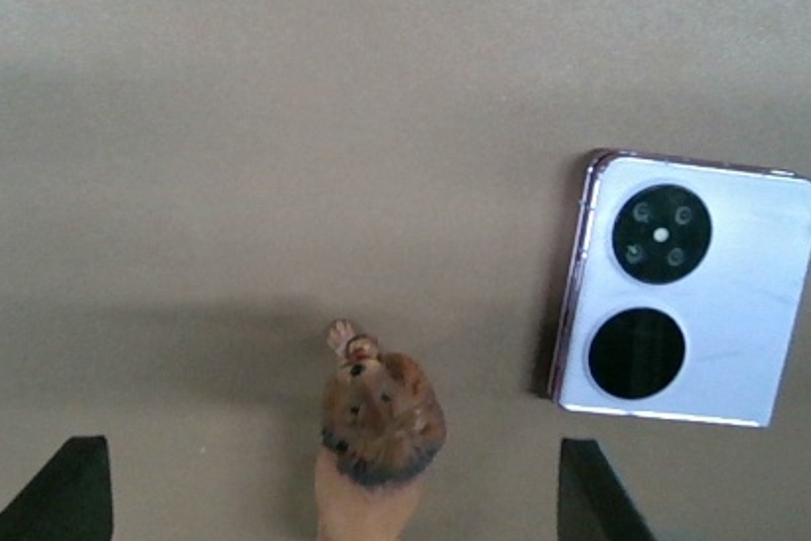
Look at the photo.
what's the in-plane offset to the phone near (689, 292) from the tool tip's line 4.2 inches to the right, 1.0 inches up
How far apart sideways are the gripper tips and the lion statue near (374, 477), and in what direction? 0.3 inches to the right
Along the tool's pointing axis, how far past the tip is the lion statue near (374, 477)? 0.7 inches
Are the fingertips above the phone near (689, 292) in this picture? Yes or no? no
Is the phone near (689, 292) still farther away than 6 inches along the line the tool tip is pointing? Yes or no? no
